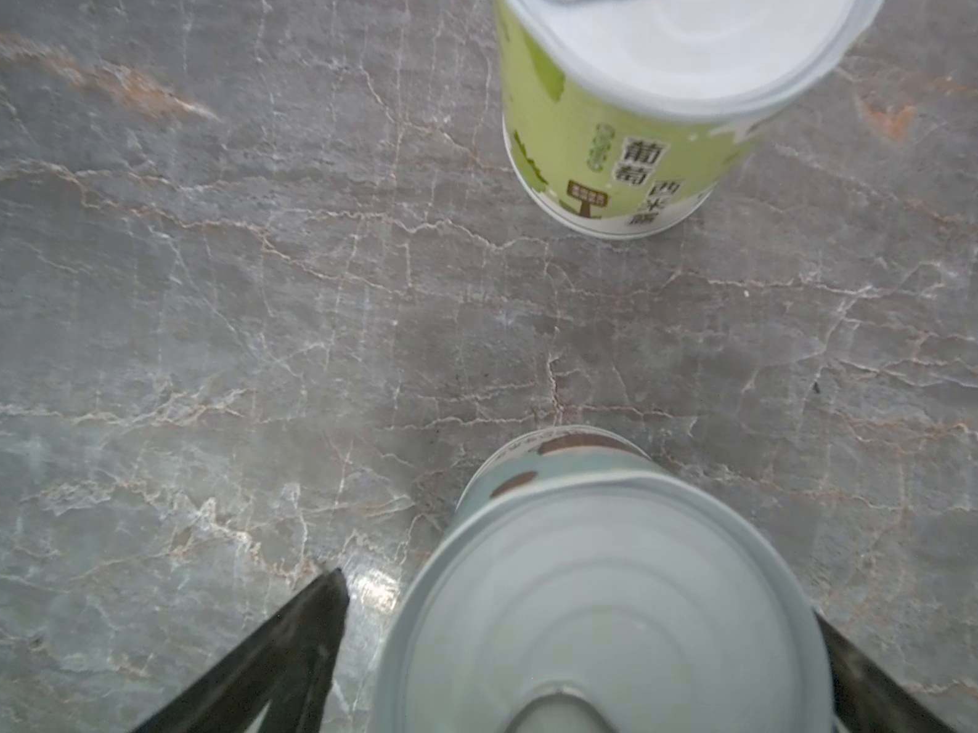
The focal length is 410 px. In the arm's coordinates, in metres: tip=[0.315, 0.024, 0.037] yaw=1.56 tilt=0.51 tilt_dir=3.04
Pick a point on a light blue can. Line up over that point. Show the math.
Light blue can: pixel (602, 632)
Spot straight below the gripper: (536, 539)
Gap right in the image ≈ 0.008 m
Gap up in the image ≈ 0.009 m (as if seen from straight overhead; perspective puts the point's pixel below the landing spot)
Image right, in the arm's axes = (cos(yaw), sin(yaw)) = (cos(1.56), sin(1.56)) = (0.011, 1.000)
Image up, in the arm's axes = (-sin(yaw), cos(yaw)) = (-1.000, 0.011)
Move = gap right × image right + gap up × image up = 0.008 × (0.011, 1.000) + 0.009 × (-1.000, 0.011) = (-0.009, 0.008) m
New position = tip + move = (0.315, 0.024) + (-0.009, 0.008) = (0.306, 0.032) m
Distance to move = √((-0.009)² + 0.008²) = 0.012 m
Lined up already (within 0.02 m)? 0.012 < 0.02, so yes
